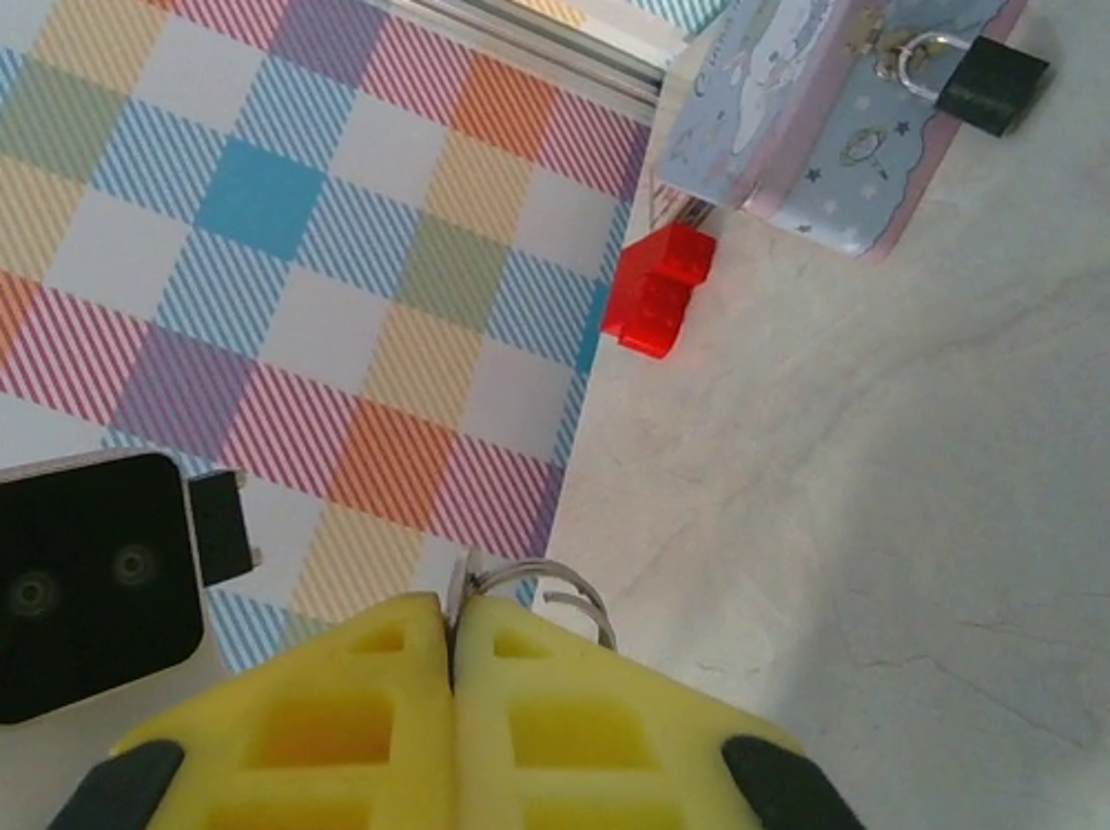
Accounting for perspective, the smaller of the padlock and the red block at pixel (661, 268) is the padlock.
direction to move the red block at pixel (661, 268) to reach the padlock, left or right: right
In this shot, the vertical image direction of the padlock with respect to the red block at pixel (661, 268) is up.
